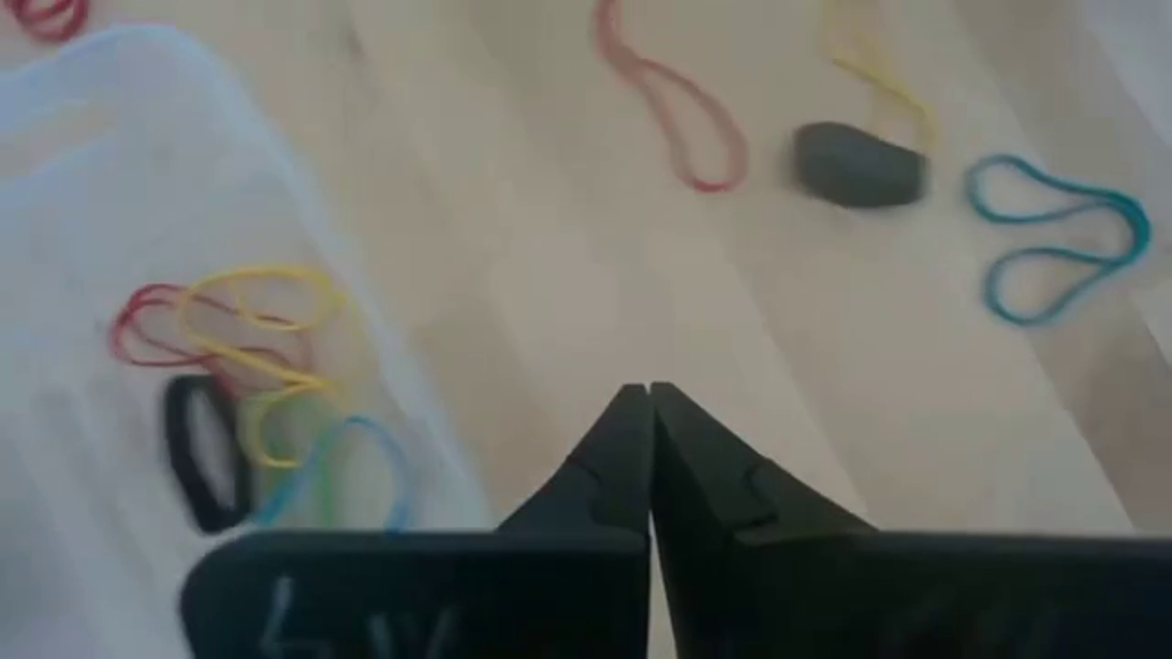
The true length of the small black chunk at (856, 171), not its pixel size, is 55 millimeters.
